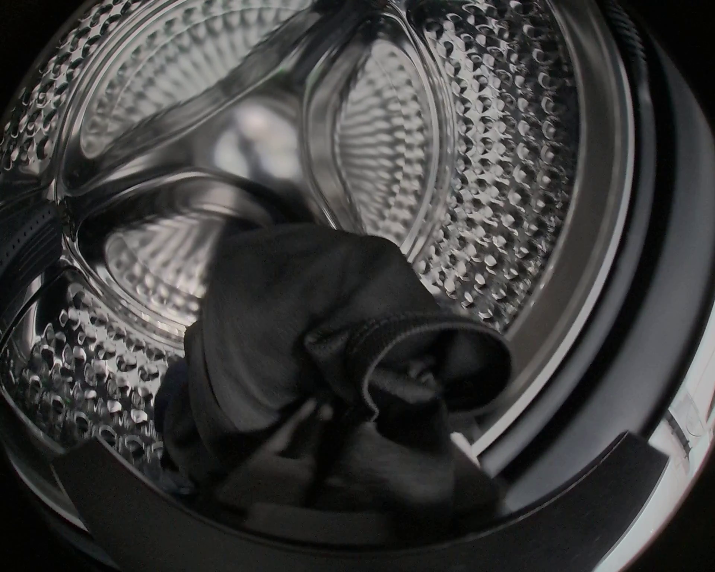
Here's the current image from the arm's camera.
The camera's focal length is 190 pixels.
Query: From the camera, how far is the point at [353, 129] (m)? No need to be exact.
Result: about 0.17 meters
Query: From the camera, how far is the point at [358, 198] (m)? No need to be exact.
Result: about 0.22 meters
Query: From the camera, how far is the point at [258, 185] (m)? No need to be exact.
Result: about 0.16 meters
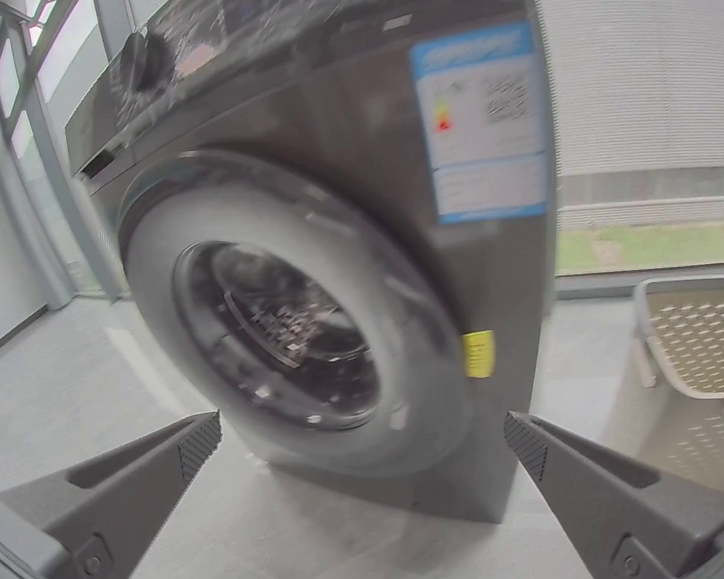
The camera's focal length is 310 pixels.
Query: From the camera, how far is the machine at pixel [318, 256] (m)? No need to be exact.
Result: about 0.26 meters
Query: From the camera, how far is the point at [448, 10] (m)? No need to be exact.
Result: about 0.12 meters
Query: From the camera, how far is the point at [500, 30] (m)? No need to be exact.
Result: about 0.12 meters
